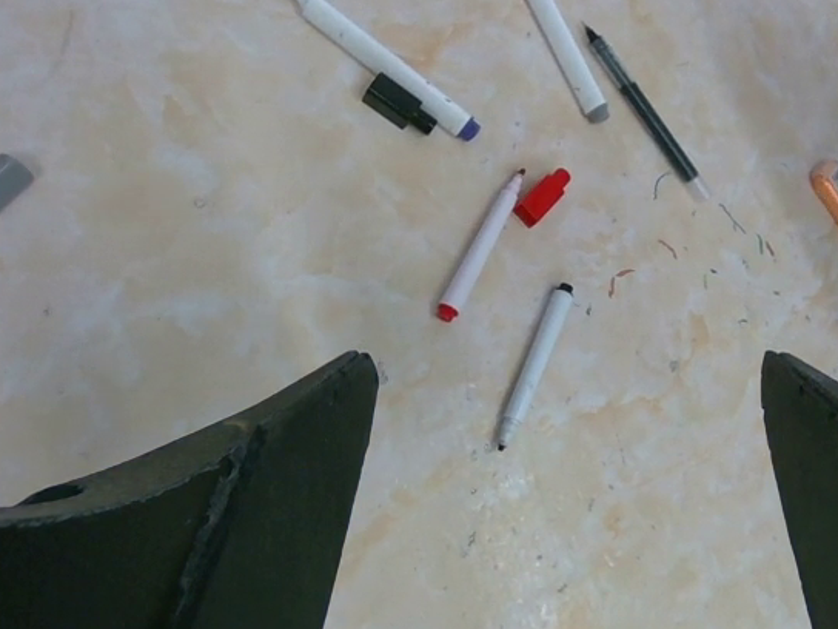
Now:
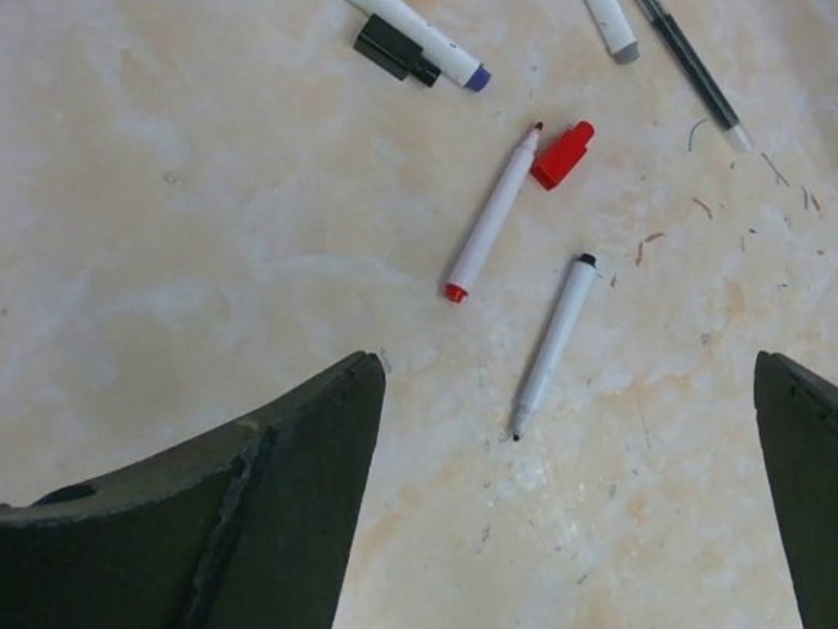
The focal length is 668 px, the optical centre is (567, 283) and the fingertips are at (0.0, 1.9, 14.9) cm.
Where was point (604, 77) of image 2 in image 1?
[578, 133]
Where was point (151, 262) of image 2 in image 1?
[178, 275]
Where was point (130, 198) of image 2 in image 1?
[163, 218]
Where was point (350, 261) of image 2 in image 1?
[353, 281]
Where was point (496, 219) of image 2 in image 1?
[484, 250]
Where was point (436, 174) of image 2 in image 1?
[431, 210]
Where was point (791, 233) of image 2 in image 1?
[748, 274]
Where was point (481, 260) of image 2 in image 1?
[470, 285]
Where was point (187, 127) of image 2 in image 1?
[216, 160]
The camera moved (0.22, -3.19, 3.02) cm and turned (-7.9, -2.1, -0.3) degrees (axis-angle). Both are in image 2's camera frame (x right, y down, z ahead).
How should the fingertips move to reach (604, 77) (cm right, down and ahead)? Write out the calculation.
In image 1: (578, 133)
Lens distortion: small
Without the rotation = (578, 133) rotated by (7.9, 2.1, 0.3) degrees = (605, 32)
Shift in y = 32 - 77 = -45 px
Pixels from centre = 32 - 283 = -251 px
Depth = (focal length * move down - pixels from centre * move ahead) / shift = (668 * (-3.19) - (-251) * 3.02) / (-45) = (-2130.92 - (-758.02)) / (-45) = -1372.9 / (-45) = 30.5 cm
Right of the camera = (x - centre x) * depth / focal length = (604 - 567) * 30.5 / 668 = 1.7 cm
Down from the camera = (y - centre y) * depth / focal length = (77 - 283) * 30.5 / 668 = -9.4 cm
From the fingertips = (right, down, depth) - fingertips = (1.7, -9.4, 30.5) - (0.0, 1.9, 14.9) = (1.7, -11.3, 15.6) cm
Between the fingers? no
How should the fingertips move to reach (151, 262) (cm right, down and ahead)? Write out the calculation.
In image 1: (178, 275)
Lens distortion: small
Without the rotation = (178, 275) rotated by (7.9, 2.1, 0.3) degrees = (206, 181)
Shift in y = 181 - 262 = -81 px
Pixels from centre = 181 - 283 = -102 px
Depth = (focal length * move down - pixels from centre * move ahead) / shift = (668 * (-3.19) - (-102) * 3.02) / (-81) = (-2130.92 - (-308.04)) / (-81) = -1822.88 / (-81) = 22.5 cm
Right of the camera: about -14.2 cm
Down from the camera: about -0.7 cm
From the fingertips = (right, down, depth) - fingertips = (-14.2, -0.7, 22.5) - (0.0, 1.9, 14.9) = (-14.2, -2.6, 7.6) cm
Between the fingers? no
